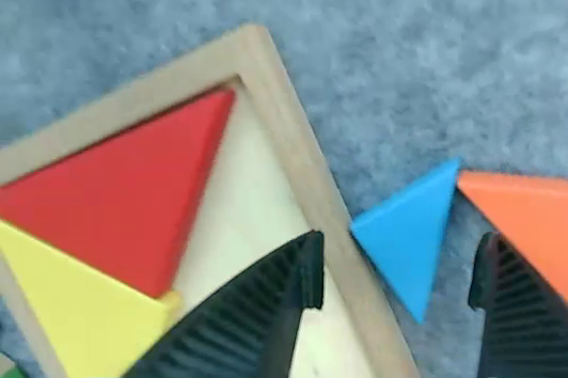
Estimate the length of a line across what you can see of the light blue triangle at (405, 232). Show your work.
Actual size ≈ 2.4 cm
Opposite edges: (353, 220), (441, 241)
Apparent size = sqrt((441 - 353)^2 + (241 - 220)^2) = 90 px
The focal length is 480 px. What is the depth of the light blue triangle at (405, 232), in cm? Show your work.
Distance = focal length * actual size / apparent size = 480 * 2.4 / 90 = 12.8 cm
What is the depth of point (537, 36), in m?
0.12
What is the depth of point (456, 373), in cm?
14.2
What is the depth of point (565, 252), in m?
0.12
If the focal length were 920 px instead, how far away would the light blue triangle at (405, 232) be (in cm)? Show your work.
Distance = focal length * actual size / apparent size = 920 * 2.4 / 90 = 24.5 cm
